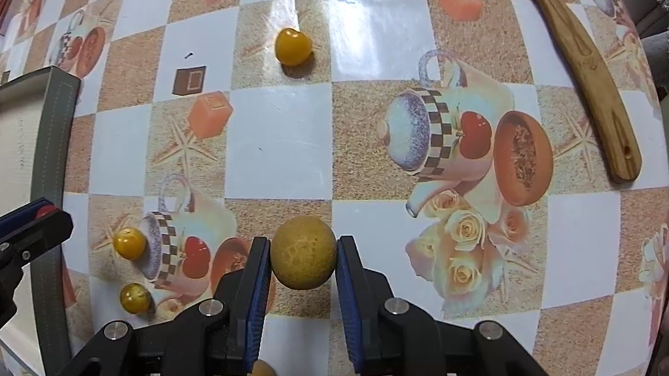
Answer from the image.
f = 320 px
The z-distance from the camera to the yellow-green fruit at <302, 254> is one hundred six millimetres.
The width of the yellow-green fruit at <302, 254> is twenty-three millimetres.
